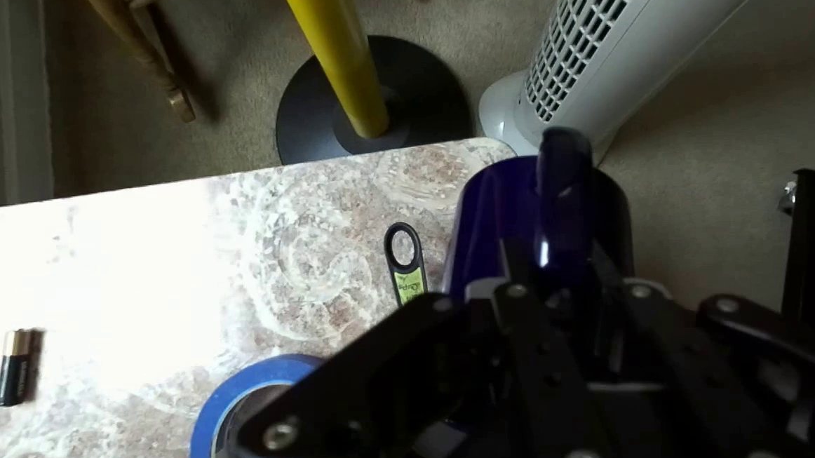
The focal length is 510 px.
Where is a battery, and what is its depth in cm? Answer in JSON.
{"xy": [15, 368], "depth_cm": 33.8}
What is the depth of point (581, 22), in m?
0.518
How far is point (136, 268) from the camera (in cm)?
35.8
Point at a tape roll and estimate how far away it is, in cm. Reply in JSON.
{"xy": [210, 410], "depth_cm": 32.3}
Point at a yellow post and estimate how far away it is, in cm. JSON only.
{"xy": [336, 53], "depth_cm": 56.2}
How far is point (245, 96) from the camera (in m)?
0.948
